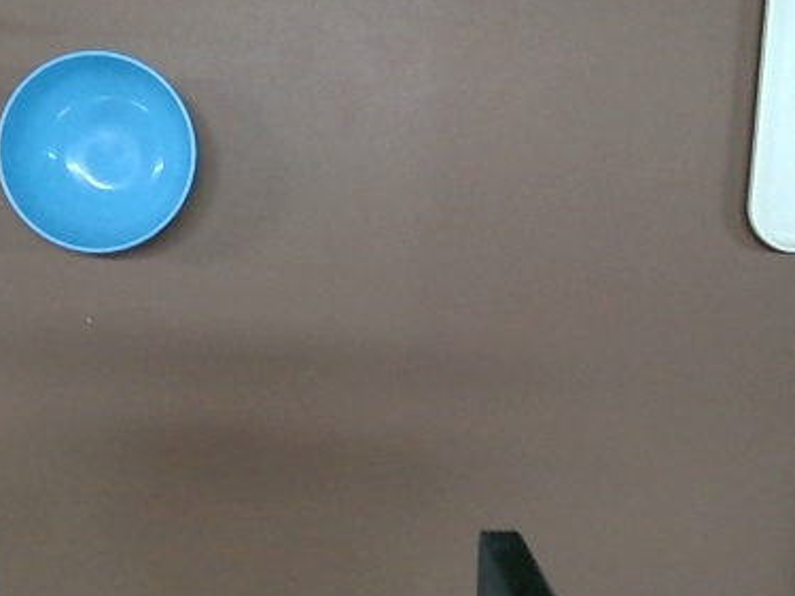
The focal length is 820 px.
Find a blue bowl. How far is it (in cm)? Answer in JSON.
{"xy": [98, 132], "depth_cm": 58.5}
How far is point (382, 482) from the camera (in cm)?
61.5
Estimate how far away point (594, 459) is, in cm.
61.3
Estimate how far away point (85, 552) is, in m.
0.621
